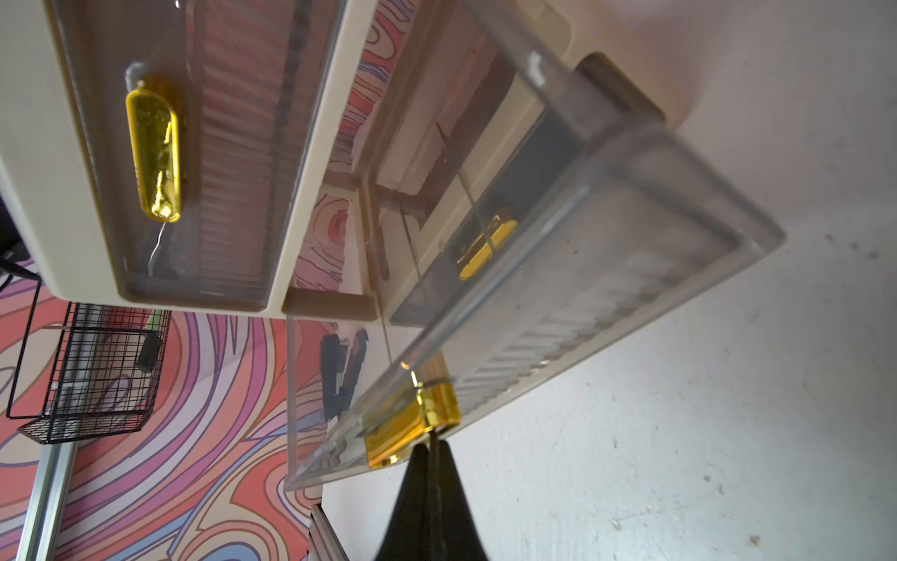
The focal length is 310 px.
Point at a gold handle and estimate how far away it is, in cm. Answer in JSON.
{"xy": [154, 102], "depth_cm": 10.2}
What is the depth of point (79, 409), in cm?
44.6
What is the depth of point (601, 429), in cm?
17.7
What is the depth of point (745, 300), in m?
0.134
